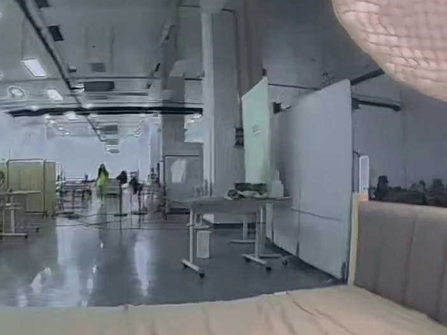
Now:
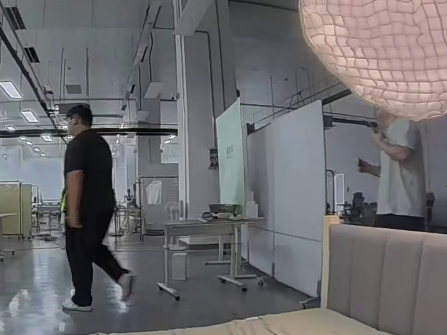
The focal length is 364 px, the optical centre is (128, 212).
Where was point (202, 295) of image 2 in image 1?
[226, 273]
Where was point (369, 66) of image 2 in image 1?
[400, 44]
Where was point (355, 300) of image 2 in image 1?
[383, 277]
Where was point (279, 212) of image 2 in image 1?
[304, 192]
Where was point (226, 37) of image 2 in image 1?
[252, 16]
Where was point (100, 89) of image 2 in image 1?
[124, 68]
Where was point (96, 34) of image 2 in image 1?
[121, 12]
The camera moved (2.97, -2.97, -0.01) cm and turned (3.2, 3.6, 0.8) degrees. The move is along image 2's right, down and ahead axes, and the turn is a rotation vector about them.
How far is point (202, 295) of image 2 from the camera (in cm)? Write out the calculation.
In image 1: (226, 273)
Lens distortion: small
Corrected for the turn = (226, 273) rotated by (-3.2, -3.6, -0.8) degrees = (204, 292)
Disparity in y = 292 - 295 = -3 px, too small to triangulate
Estimated depth ~ 347.6 cm
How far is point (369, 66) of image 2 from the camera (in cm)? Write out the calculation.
In image 1: (400, 44)
Lens distortion: too large to triangulate
Estimated depth ~ 115.4 cm
